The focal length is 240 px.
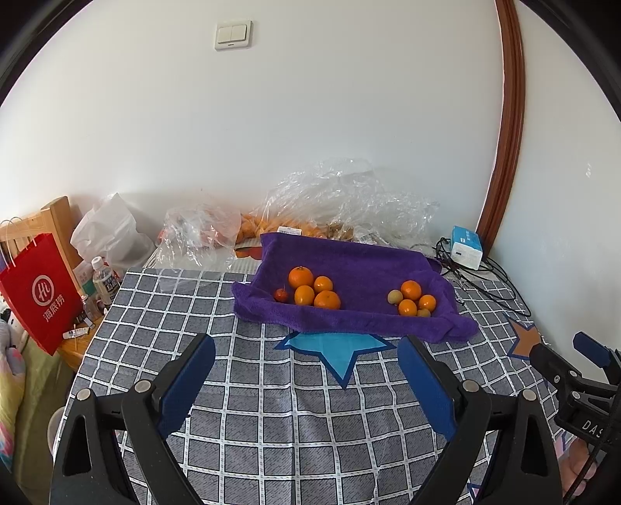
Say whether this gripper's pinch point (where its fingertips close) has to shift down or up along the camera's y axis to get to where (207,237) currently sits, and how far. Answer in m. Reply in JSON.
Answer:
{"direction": "up", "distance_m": 0.099}

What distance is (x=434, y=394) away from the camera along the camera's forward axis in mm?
70

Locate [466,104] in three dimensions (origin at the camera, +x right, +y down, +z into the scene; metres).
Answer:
(0.450, -0.464, 0.436)

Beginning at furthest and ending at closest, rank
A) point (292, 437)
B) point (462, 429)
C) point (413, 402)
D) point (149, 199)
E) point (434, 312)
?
point (149, 199) → point (434, 312) → point (413, 402) → point (292, 437) → point (462, 429)

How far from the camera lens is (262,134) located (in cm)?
50.1

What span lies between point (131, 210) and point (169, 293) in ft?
1.392

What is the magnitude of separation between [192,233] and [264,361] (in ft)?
1.003

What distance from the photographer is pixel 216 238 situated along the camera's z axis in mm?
447

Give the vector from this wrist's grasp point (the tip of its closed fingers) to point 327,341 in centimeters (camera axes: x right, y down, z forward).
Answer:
(3.0, 6.9, 20.3)

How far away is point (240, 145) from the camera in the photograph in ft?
1.680

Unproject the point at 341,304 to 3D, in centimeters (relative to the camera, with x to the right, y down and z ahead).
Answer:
(5.8, 5.8, 39.1)

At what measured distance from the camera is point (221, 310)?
1.181 ft

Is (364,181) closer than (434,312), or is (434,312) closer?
(434,312)

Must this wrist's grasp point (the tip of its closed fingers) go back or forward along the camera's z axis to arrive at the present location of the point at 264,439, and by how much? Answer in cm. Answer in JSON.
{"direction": "forward", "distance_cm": 7.7}

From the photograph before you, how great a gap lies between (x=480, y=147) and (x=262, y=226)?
67.9 centimetres

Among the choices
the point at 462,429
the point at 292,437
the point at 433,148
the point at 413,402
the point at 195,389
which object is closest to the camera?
the point at 462,429

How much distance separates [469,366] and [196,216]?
584 millimetres

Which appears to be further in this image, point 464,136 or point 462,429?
point 464,136

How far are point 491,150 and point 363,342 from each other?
2.307ft

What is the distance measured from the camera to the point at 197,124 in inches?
18.44

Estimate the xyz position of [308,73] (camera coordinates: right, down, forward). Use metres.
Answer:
(0.004, -0.456, 0.418)

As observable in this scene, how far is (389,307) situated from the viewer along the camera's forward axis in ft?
1.286

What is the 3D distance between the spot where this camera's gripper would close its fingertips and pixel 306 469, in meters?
0.179

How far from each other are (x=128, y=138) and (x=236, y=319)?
60.4cm

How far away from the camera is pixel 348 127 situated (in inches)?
19.66

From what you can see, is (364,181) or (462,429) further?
(364,181)

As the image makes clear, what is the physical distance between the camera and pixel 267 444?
0.202m
